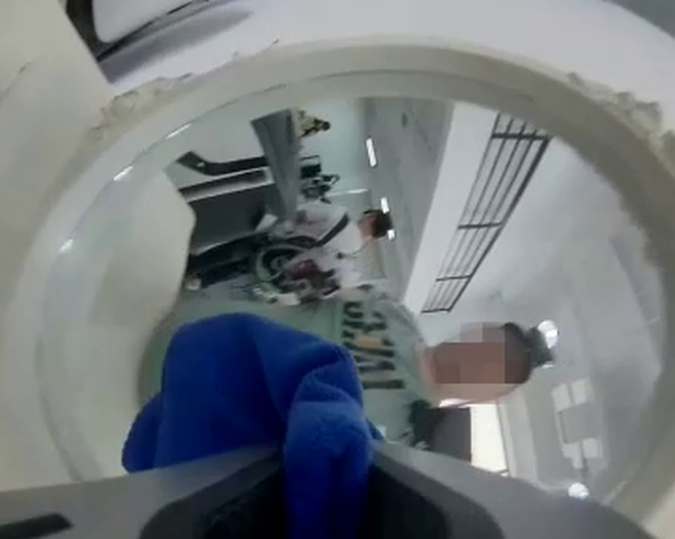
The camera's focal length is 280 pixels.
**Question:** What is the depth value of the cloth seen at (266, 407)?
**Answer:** 10.0 cm

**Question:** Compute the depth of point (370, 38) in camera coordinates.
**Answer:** 27.6 cm

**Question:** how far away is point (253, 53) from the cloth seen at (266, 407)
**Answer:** 35.8 cm

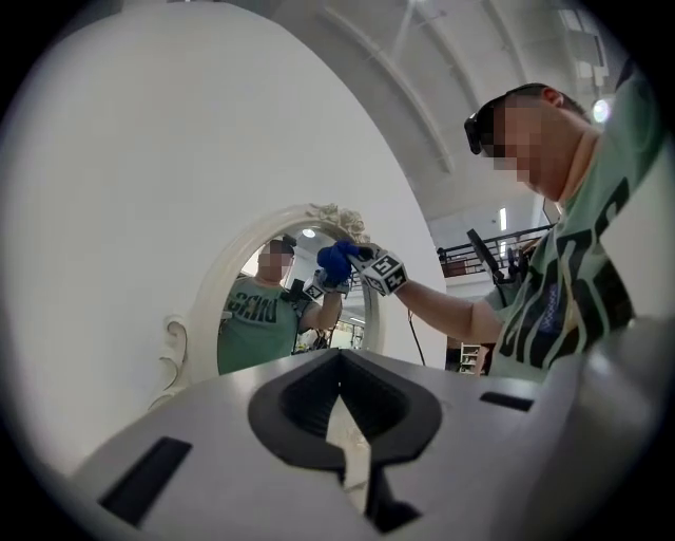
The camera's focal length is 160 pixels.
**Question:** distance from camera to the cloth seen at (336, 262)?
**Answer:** 44.6 cm

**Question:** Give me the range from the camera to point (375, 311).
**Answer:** 55.4 cm

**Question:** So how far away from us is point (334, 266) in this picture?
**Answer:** 44.9 cm

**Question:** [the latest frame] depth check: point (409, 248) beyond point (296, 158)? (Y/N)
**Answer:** Y

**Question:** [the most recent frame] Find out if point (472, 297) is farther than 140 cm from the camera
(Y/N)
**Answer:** Y

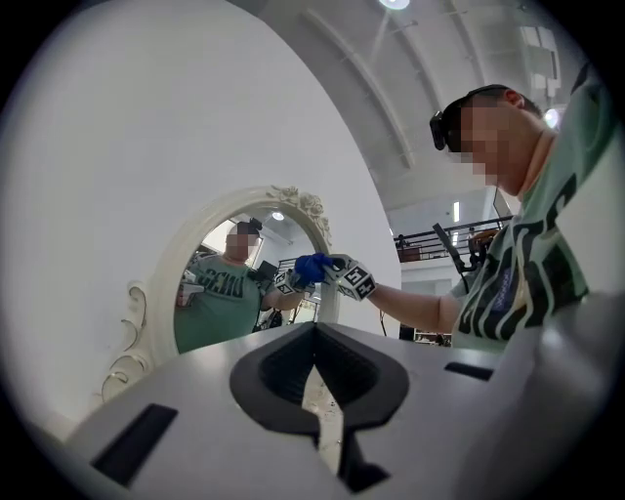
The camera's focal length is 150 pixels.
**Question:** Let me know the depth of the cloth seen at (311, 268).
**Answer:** 47.3 cm

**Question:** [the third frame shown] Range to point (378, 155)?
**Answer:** 399.0 cm

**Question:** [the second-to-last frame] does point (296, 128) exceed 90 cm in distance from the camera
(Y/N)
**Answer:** N

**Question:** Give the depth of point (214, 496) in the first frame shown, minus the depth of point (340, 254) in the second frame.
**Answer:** -39.9 cm

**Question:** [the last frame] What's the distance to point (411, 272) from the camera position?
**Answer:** 379.1 cm

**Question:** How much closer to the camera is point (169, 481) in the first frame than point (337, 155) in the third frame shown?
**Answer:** 73.8 cm

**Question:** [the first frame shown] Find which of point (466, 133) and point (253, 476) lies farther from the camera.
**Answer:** point (466, 133)

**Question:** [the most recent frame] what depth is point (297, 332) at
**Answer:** 9.0 cm

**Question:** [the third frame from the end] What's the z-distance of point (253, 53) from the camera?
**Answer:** 27.9 cm

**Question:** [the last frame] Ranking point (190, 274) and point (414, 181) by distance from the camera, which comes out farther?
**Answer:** point (414, 181)

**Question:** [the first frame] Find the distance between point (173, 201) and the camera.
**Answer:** 68.0 cm

